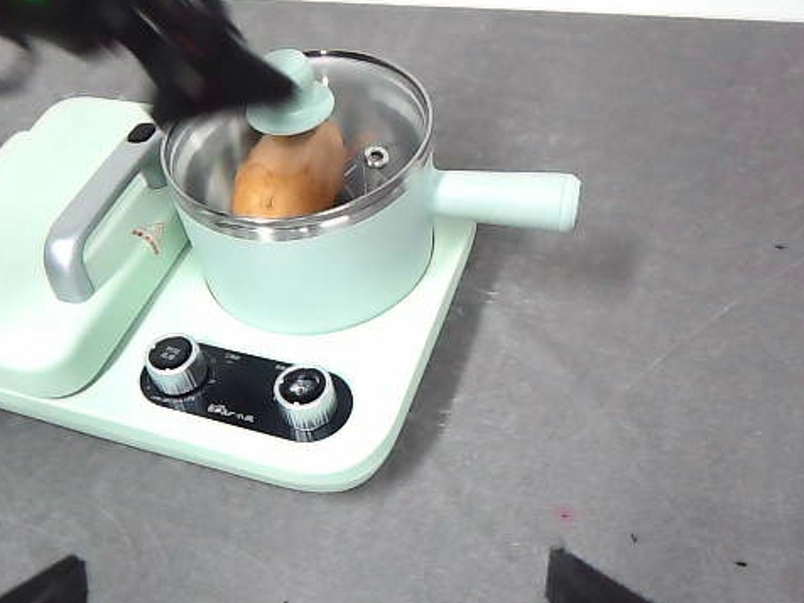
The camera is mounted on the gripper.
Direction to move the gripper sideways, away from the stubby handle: left.
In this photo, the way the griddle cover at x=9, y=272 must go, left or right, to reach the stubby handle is right.
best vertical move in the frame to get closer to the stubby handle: up
